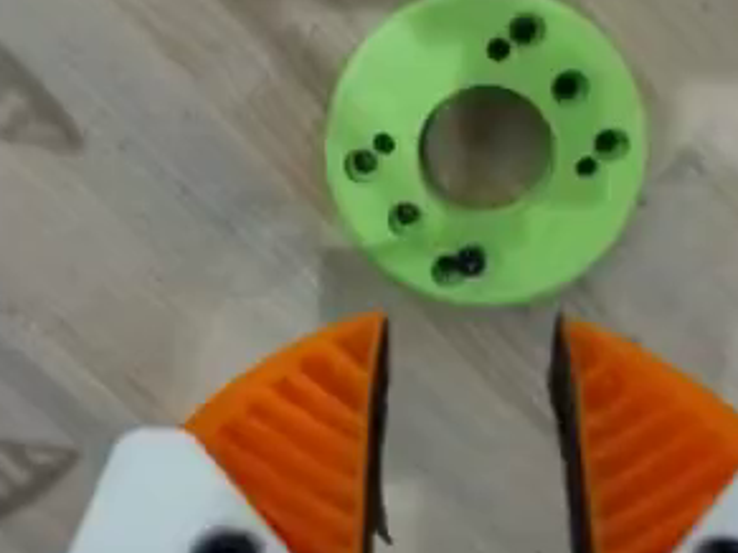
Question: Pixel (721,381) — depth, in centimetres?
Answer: 28.7 cm

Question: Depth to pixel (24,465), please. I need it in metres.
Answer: 0.315 m

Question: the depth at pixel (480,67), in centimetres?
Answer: 24.7 cm

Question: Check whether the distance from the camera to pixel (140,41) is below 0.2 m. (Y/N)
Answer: N

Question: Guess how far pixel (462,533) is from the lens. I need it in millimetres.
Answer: 311 mm

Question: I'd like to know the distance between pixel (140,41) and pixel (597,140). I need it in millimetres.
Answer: 132 mm

